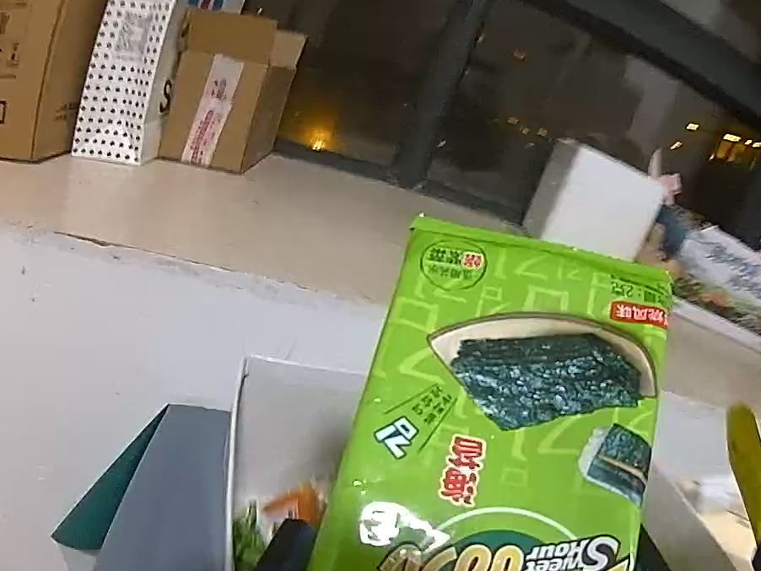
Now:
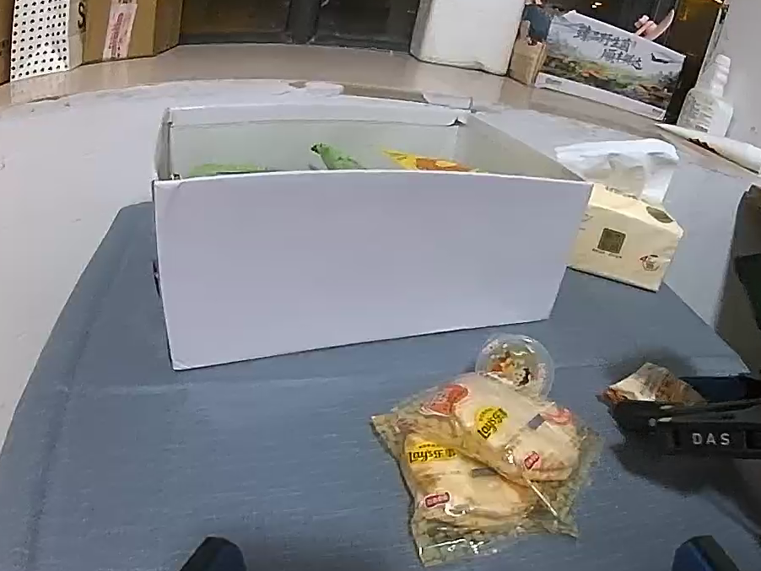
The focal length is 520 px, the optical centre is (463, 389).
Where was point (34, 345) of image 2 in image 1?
[49, 494]
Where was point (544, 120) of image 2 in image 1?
[682, 402]
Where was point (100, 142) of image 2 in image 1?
[154, 318]
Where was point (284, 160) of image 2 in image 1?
hidden
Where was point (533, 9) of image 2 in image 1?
[669, 214]
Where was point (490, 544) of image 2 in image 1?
out of view
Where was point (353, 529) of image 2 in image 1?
out of view
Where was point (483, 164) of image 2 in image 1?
hidden
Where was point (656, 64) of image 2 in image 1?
out of view
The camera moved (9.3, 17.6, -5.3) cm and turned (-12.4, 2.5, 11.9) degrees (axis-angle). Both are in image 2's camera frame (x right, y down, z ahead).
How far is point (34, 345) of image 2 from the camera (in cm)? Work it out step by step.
In image 1: (49, 494)
Lens distortion: too large to triangulate
Depth ≈ 50.0 cm
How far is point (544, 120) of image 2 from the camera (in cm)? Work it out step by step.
In image 1: (682, 402)
Lens distortion: too large to triangulate
Depth ≈ 54.0 cm
